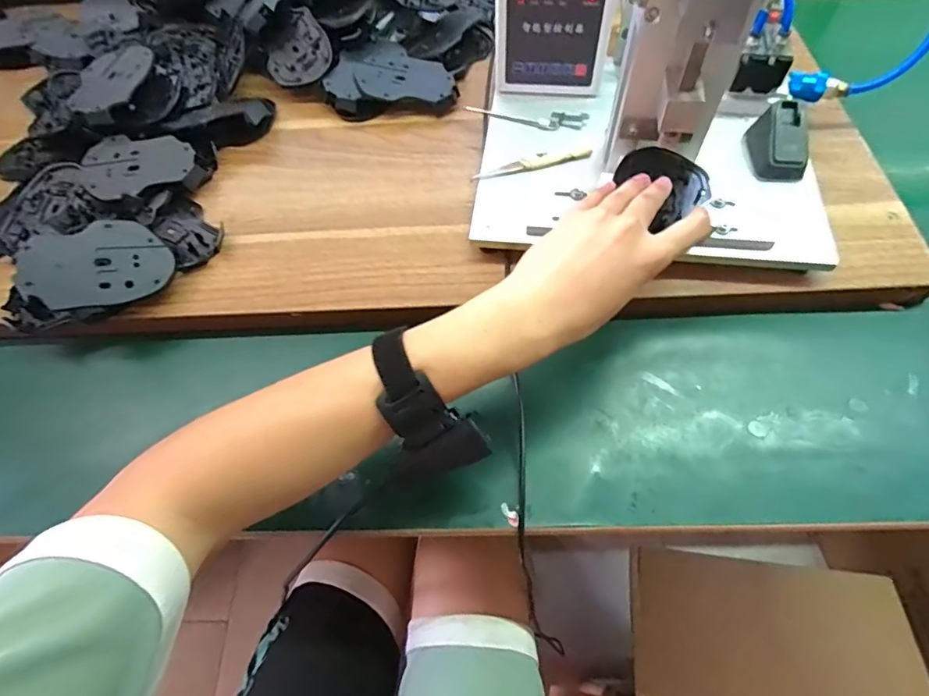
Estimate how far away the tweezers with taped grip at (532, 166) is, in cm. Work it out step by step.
Edge pixels: (473, 177), (592, 150)
Physical size: about 11.7 cm
Apparent size = sqrt((592 - 473)^2 + (177 - 150)^2) = 122 px
Focal length: about 510 px
Depth = focal length * physical size / apparent size = 510 * 11.7 / 122 = 48.9 cm
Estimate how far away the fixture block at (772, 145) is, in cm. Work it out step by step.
Edge pixels: (778, 100), (778, 181)
Physical size: about 7.3 cm
Apparent size = 181 - 100 = 81 px
Depth = focal length * physical size / apparent size = 510 * 7.3 / 81 = 46.0 cm
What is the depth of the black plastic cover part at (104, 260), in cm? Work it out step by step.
Edge pixels: (13, 277), (176, 263)
Physical size: about 13.7 cm
Apparent size = sqrt((176 - 13)^2 + (277 - 263)^2) = 164 px
Depth = focal length * physical size / apparent size = 510 * 13.7 / 164 = 42.6 cm
